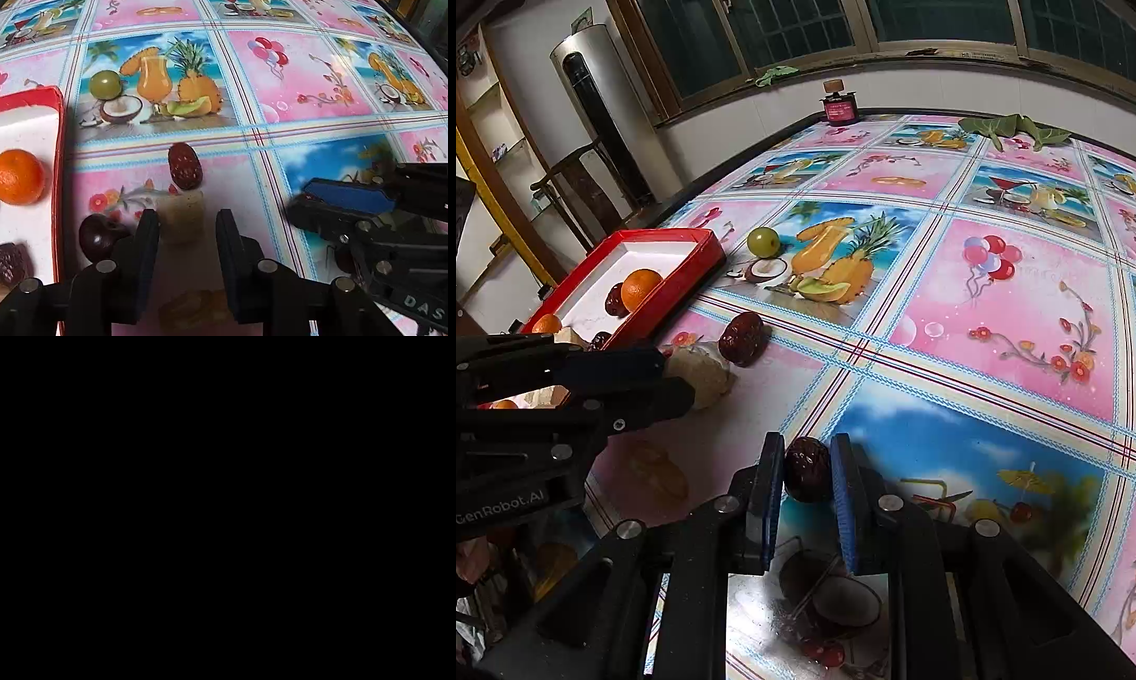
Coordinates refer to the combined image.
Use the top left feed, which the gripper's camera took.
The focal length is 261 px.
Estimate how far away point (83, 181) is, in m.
0.161
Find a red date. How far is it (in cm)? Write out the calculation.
Position in the image: (185, 165)
Edge pixels: (169, 169), (200, 162)
Size in the image = √((200 − 169)² + (169 − 162)²) = 32 px
Actual size ≈ 1.9 cm
Distance = focal length × actual size ÷ size in the image = 261 × 1.9 ÷ 32 = 15.5 cm
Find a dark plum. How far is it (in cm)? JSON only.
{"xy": [99, 237], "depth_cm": 12.1}
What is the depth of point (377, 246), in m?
0.085
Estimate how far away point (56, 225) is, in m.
0.115
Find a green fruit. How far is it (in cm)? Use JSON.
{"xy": [104, 84], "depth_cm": 18.8}
